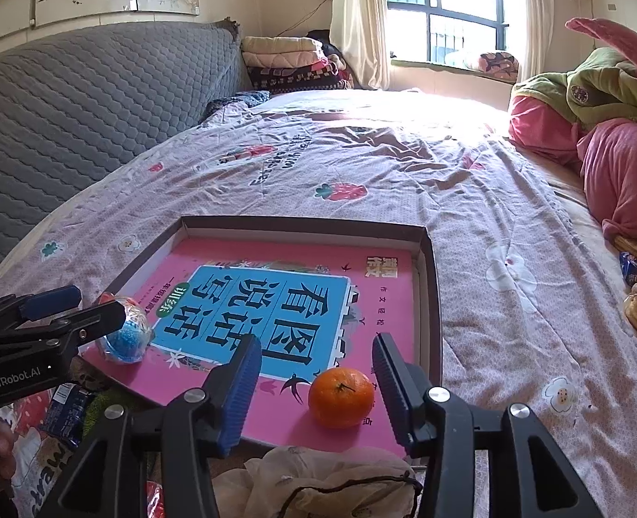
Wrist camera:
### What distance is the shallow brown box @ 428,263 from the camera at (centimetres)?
About 24.0 cm.

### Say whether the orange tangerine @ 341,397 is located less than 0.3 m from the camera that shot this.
yes

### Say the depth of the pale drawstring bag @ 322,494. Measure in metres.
It's about 0.083 m away.

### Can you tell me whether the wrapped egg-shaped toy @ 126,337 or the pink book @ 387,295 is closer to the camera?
Going with the wrapped egg-shaped toy.

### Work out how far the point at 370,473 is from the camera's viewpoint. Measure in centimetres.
About 9.0 cm.

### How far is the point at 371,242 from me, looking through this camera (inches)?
Estimated at 11.6 in.

